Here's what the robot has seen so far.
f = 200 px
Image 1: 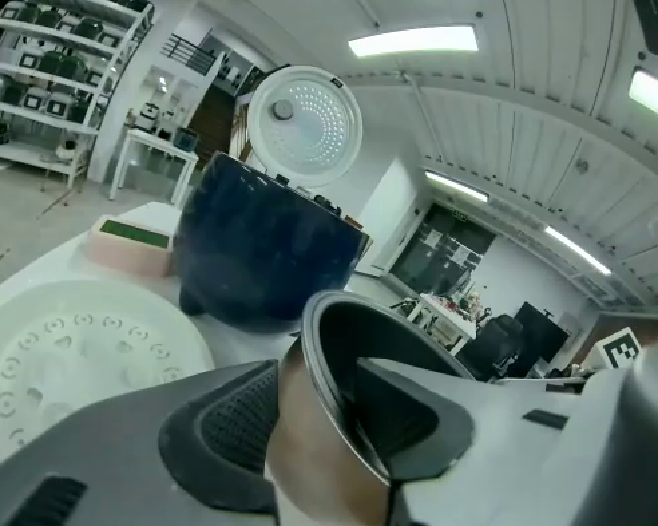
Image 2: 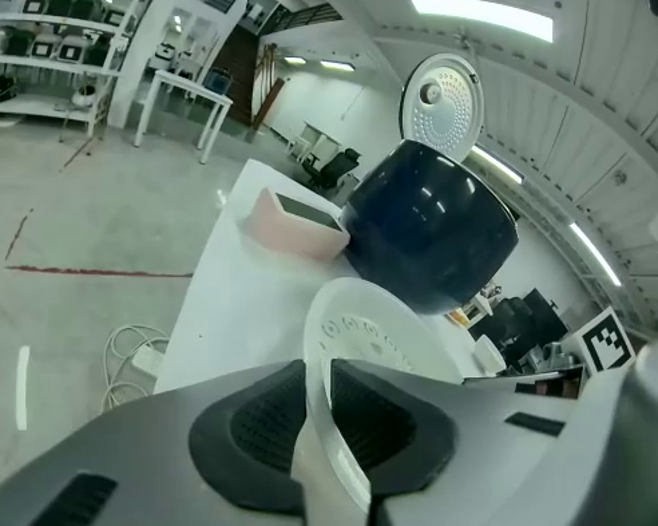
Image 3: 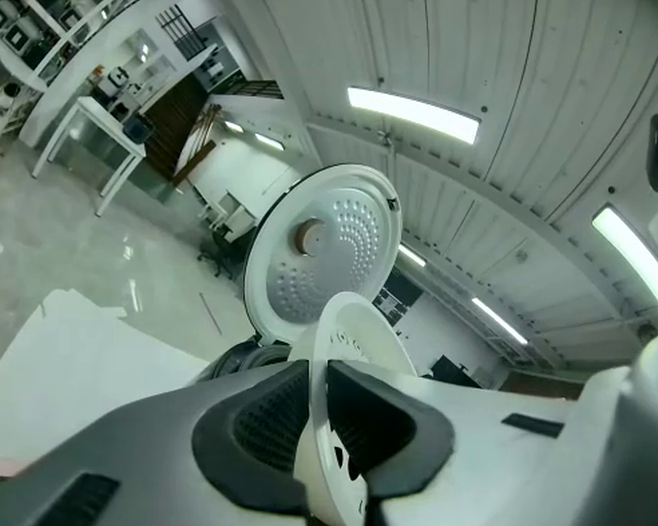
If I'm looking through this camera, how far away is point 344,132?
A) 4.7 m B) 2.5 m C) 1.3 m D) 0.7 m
B
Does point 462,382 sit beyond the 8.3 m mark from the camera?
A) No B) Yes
A
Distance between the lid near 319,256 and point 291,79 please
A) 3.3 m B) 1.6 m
A
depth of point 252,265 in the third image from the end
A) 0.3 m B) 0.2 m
B
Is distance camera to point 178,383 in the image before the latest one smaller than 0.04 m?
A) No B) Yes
A
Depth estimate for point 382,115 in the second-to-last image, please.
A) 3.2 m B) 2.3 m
A
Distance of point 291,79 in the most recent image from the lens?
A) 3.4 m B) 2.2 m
B
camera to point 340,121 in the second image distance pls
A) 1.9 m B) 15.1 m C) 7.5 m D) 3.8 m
D
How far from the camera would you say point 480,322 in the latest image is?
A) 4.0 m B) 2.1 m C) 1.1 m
A
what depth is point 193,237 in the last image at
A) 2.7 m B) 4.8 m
A
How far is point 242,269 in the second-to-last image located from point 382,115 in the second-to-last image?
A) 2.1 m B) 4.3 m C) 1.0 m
B
